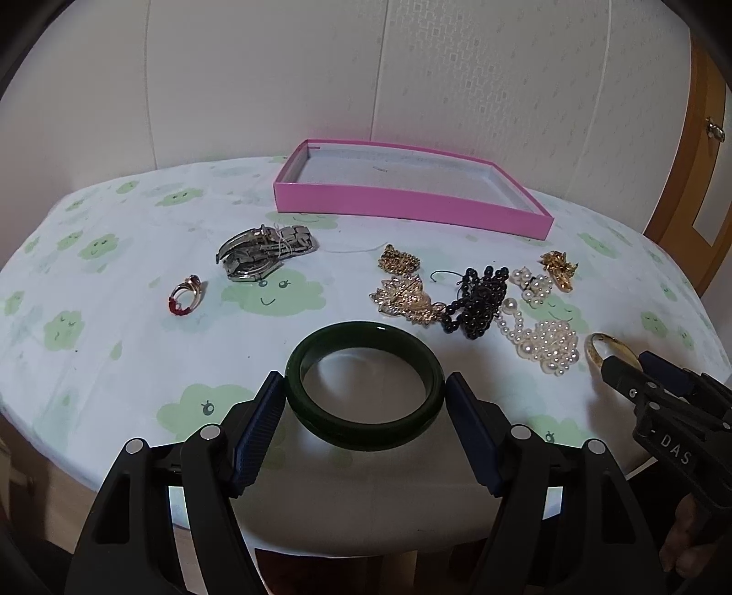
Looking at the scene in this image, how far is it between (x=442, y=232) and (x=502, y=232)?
0.076 m

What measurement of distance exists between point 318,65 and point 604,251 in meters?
0.486

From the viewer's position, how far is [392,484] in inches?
4.01

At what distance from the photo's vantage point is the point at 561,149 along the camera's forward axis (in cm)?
35.6

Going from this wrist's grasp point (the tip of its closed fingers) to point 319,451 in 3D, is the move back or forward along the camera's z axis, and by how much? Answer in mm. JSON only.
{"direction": "back", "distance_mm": 21}

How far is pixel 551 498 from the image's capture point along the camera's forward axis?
0.093m

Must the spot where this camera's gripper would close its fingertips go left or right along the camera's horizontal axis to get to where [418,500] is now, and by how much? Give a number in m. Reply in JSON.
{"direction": "right", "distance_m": 0.022}

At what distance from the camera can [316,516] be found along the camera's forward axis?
89 millimetres

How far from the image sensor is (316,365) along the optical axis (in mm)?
141

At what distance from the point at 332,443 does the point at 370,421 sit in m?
0.027

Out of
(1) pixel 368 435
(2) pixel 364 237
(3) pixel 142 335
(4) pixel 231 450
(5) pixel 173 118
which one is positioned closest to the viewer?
(4) pixel 231 450

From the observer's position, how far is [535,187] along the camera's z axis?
1.372 ft

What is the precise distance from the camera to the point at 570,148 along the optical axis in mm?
352

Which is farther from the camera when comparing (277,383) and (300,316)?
(300,316)

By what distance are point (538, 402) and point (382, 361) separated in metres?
0.095

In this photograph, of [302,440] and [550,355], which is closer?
[302,440]

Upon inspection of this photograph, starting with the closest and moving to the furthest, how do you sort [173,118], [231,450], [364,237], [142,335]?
1. [231,450]
2. [142,335]
3. [364,237]
4. [173,118]

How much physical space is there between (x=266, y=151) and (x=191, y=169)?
0.127 metres

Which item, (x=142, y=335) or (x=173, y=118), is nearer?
(x=142, y=335)

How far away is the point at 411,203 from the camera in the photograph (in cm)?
24.4

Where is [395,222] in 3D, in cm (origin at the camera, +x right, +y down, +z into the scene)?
(2.8, -7.7, 25.1)

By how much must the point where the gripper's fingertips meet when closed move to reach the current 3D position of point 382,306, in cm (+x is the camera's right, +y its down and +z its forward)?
(1.1, -3.5, 4.3)

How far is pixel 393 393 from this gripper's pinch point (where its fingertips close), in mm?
17

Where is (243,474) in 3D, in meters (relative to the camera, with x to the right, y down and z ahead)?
(-0.034, 0.047, 0.064)

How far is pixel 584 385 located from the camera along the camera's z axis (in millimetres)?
141

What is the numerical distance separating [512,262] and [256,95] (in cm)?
41.0

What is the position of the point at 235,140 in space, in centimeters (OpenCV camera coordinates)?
(-20.6, -26.3, 35.8)
